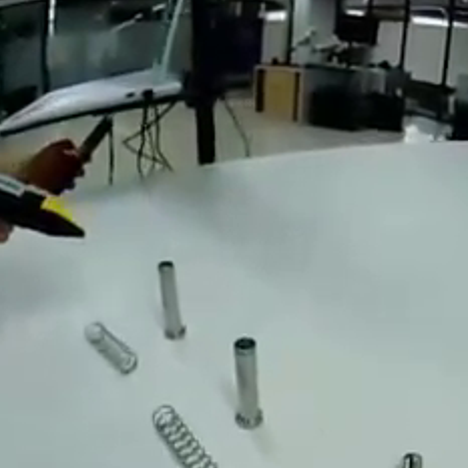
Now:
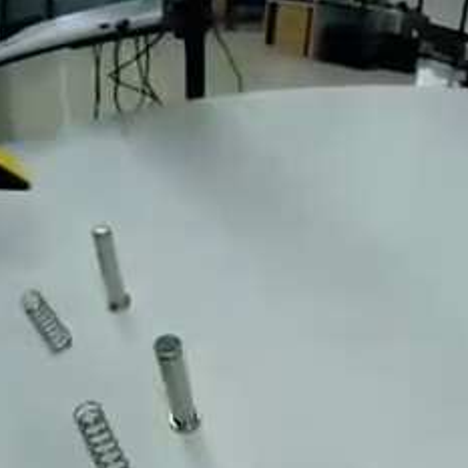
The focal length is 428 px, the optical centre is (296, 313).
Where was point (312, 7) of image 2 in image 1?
[299, 71]
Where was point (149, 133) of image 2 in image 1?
[175, 193]
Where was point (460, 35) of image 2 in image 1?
[443, 88]
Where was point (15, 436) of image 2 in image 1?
[91, 442]
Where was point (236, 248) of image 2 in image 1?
[270, 287]
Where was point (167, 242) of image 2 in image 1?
[209, 284]
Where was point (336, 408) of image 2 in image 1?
[373, 403]
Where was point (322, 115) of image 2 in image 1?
[326, 175]
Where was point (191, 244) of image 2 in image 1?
[231, 285]
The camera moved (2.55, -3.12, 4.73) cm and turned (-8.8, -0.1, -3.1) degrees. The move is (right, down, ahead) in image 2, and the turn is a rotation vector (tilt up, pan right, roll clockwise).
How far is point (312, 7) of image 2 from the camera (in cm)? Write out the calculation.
Match in image 1: (299, 71)
Lens distortion: too large to triangulate
Estimated depth ~ 376.8 cm
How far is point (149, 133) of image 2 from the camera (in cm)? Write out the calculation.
Match in image 1: (175, 193)
Lens distortion: too large to triangulate
Estimated depth ~ 48.9 cm
